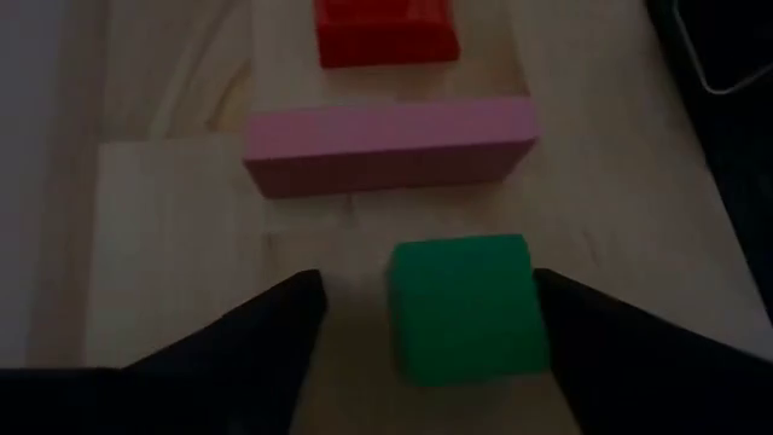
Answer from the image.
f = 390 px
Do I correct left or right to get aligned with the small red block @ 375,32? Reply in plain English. Aligning the TCP with the small red block @ 375,32 requires a shift to the left.
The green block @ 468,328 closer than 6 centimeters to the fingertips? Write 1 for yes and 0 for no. 1
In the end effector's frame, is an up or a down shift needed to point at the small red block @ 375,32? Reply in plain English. For pointing at the small red block @ 375,32, the required vertical shift in the gripper frame is up.
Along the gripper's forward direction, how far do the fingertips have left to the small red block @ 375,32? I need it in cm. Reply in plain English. The fingertips would draw level with the small red block @ 375,32 after a forward move of 3.4 centimeters.
